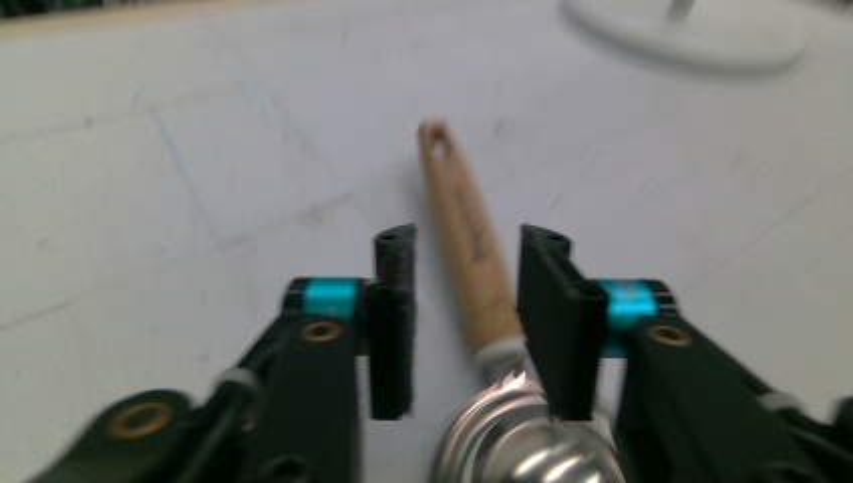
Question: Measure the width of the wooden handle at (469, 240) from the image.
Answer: roughly 21 millimetres

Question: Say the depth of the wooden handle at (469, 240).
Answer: roughly 174 millimetres

